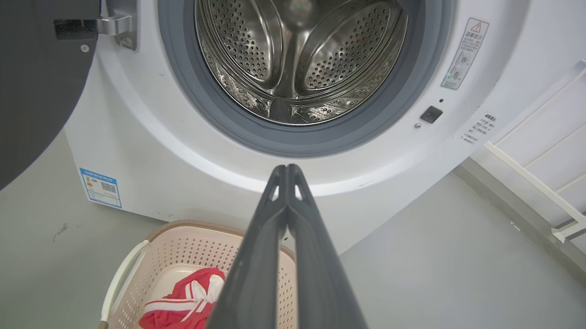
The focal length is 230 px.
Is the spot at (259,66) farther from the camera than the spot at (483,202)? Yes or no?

No.

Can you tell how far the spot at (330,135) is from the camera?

37.1 centimeters.

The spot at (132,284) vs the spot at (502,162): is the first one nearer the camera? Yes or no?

Yes.

